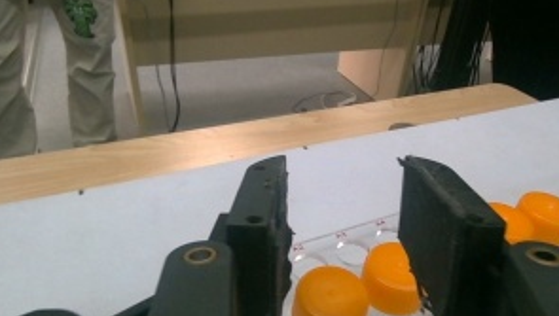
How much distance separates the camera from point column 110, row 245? ~0.29 metres.
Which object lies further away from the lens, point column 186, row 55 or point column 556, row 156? Point column 186, row 55.
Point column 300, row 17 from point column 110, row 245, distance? ~1.43 metres.
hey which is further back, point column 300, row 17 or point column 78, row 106 Point column 300, row 17.
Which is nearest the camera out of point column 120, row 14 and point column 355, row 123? Point column 355, row 123.
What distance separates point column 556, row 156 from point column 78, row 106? ~1.28 metres.
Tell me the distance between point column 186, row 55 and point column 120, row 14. ~0.24 metres.
